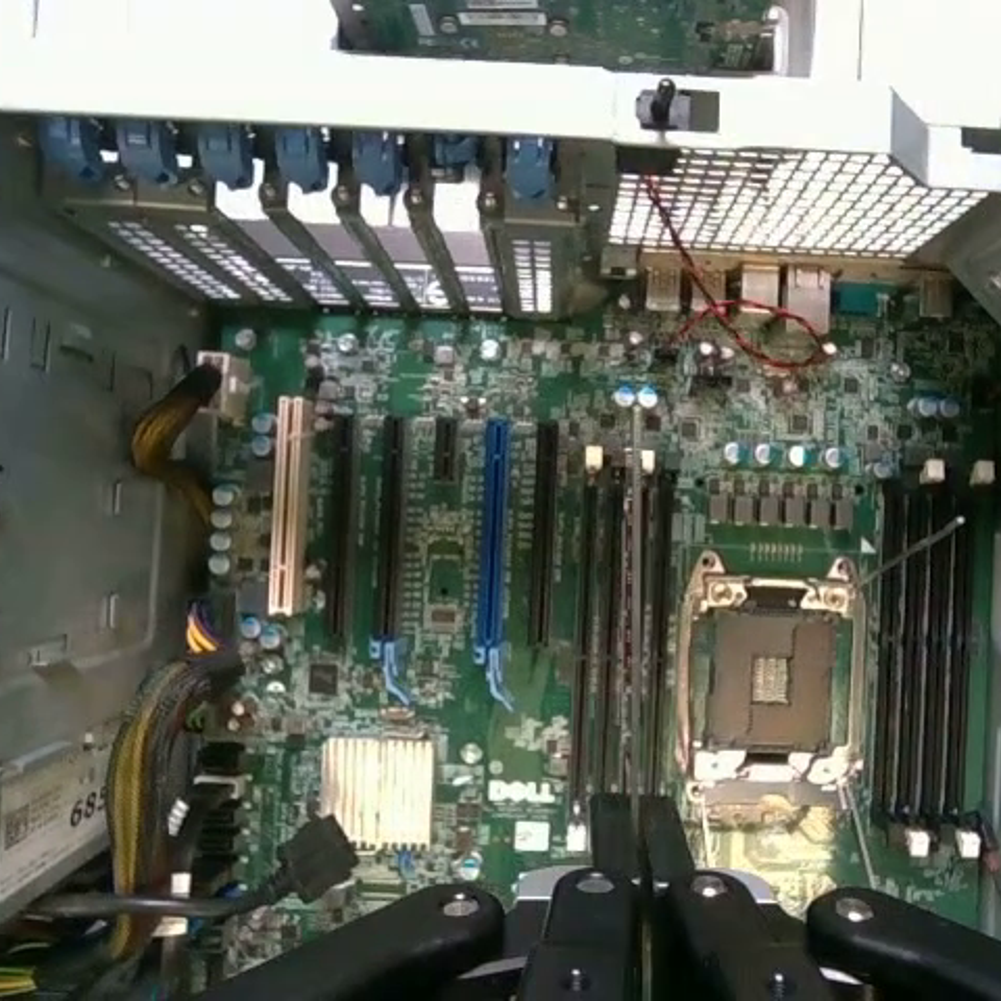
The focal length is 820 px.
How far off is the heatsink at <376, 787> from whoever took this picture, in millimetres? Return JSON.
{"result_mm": 328}
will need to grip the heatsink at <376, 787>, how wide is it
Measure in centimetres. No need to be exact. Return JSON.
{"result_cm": 4}
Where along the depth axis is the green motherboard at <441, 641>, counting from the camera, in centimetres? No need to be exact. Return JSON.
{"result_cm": 34}
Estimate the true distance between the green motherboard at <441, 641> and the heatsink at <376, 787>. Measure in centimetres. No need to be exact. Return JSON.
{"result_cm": 6}
